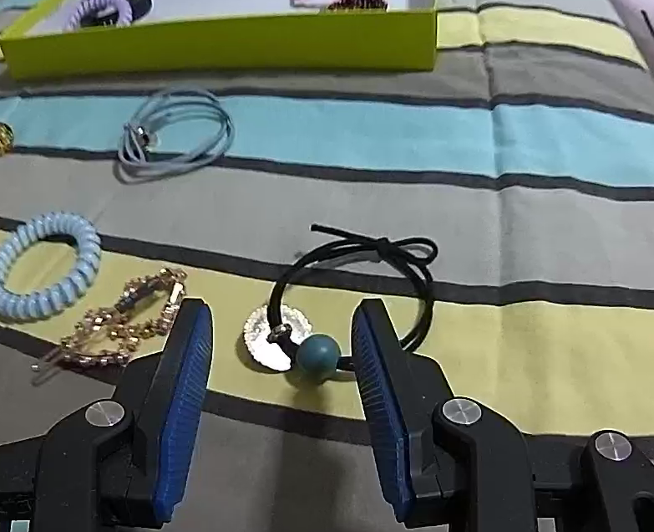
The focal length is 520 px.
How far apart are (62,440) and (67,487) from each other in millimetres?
11

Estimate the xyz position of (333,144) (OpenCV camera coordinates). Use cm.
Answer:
(0.3, -5.2, 21.7)

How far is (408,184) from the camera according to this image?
0.650ft

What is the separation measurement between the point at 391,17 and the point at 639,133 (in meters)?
0.132

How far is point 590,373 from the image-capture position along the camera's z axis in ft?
0.463

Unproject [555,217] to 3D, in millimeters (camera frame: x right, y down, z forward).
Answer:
(86, -16, 179)

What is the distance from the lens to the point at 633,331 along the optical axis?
146 millimetres

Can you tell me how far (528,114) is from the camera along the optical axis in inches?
8.43

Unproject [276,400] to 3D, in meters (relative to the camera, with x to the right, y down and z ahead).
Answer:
(-0.014, 0.040, 0.150)

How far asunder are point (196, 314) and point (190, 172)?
11.8 cm

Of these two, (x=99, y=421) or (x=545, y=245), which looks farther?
(x=545, y=245)

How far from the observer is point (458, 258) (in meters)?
0.175

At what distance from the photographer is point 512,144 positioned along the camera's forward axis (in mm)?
204

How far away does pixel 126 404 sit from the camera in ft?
0.281

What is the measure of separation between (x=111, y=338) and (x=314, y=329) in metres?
0.069

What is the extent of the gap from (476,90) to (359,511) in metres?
0.191

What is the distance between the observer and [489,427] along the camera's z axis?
8.0cm

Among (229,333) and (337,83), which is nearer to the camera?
(229,333)

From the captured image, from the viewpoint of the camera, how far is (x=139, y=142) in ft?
0.733

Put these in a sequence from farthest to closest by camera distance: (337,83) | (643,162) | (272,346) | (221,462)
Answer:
(337,83) > (643,162) > (272,346) > (221,462)

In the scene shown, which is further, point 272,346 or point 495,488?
point 272,346

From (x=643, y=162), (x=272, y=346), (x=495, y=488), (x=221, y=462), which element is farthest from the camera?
(x=643, y=162)
